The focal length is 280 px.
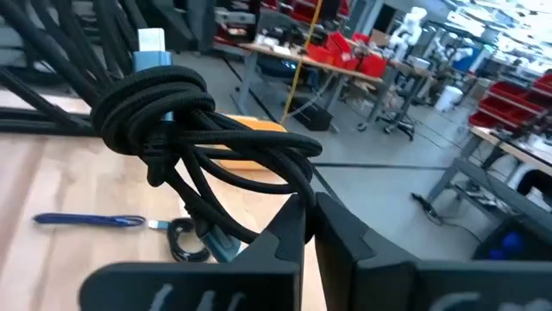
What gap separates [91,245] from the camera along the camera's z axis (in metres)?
0.41

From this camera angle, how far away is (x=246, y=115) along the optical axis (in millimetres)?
2948

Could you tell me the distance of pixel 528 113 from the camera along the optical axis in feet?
12.94

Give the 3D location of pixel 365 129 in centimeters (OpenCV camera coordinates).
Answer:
(120.1, -37.1, 379.1)

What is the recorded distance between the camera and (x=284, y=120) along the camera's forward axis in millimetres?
3202

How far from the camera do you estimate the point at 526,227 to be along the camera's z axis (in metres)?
1.74

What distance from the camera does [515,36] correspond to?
15.467 feet

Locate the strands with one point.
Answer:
(185,130)

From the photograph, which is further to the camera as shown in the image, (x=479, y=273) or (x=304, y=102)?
(x=304, y=102)

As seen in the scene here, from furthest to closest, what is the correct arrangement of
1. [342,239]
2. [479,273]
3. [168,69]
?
[168,69] → [342,239] → [479,273]

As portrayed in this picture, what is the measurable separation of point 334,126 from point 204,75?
1.77 meters

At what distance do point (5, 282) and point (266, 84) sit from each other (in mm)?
3492

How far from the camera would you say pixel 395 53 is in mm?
3337

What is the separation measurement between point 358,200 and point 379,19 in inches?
154.46

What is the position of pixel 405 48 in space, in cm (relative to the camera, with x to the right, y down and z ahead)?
(155.2, -129.5, 333.5)

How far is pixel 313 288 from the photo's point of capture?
473 mm

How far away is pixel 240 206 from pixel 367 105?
13.851 ft

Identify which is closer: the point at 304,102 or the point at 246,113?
the point at 246,113
